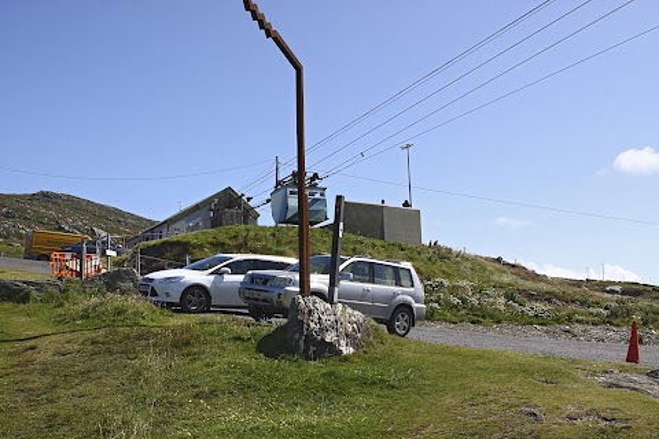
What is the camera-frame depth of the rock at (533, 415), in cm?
741.2
